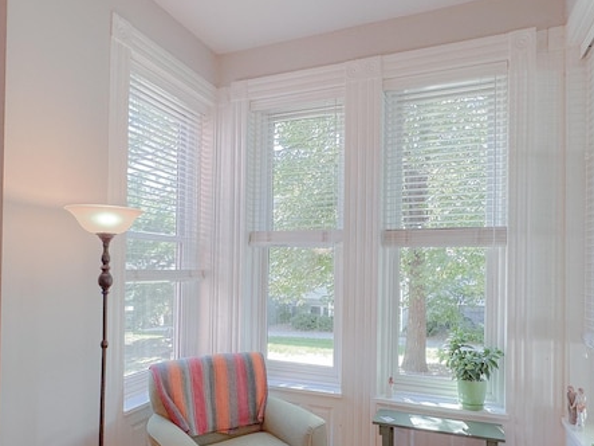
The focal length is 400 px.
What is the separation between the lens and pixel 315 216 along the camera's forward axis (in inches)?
112

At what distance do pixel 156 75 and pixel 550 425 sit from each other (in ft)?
10.1

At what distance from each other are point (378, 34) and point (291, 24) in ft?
1.91

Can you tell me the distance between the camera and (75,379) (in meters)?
1.97

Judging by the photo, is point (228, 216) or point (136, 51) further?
point (228, 216)

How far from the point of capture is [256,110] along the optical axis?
10.1 ft

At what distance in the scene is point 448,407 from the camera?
2257 mm

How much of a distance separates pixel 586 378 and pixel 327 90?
91.0 inches

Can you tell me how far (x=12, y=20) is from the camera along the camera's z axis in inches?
72.4

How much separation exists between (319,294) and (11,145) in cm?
190

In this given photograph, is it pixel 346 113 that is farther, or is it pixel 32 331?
pixel 346 113

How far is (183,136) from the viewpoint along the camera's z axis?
2.96 meters

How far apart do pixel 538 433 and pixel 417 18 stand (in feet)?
8.40

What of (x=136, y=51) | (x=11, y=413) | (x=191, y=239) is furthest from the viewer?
(x=191, y=239)

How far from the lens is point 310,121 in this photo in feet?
9.77

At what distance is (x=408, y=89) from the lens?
8.69 ft

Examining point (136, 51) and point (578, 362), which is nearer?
point (578, 362)

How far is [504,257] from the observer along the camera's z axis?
2.29 metres

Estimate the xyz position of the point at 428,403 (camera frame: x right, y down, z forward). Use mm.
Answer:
(805, 1104, 2323)

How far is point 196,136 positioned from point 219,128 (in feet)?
0.61

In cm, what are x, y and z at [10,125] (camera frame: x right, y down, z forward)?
(-121, -40, 180)

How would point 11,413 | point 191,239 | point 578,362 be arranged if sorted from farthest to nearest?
point 191,239
point 578,362
point 11,413

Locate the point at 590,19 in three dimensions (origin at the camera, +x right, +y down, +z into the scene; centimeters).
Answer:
(141, -96, 196)
